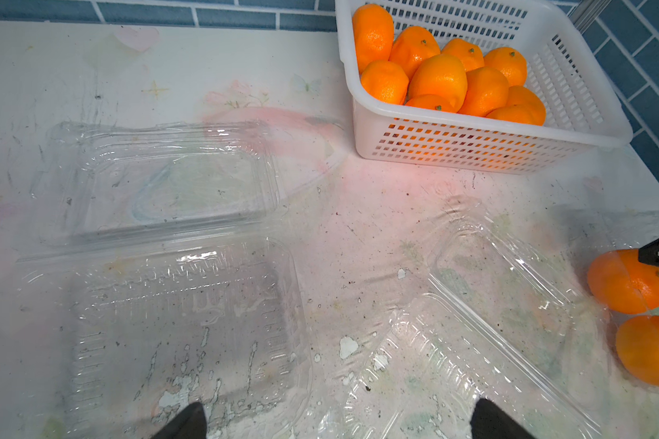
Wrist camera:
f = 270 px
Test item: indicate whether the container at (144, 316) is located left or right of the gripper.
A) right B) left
B
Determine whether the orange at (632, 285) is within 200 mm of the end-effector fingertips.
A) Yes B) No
B
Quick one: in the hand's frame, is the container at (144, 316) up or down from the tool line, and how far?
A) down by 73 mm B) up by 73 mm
A
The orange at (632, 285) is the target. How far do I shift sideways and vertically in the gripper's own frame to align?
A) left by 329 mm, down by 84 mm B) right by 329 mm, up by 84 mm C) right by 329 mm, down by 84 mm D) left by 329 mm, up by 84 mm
C
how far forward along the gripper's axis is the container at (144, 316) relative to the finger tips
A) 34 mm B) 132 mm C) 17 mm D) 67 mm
B
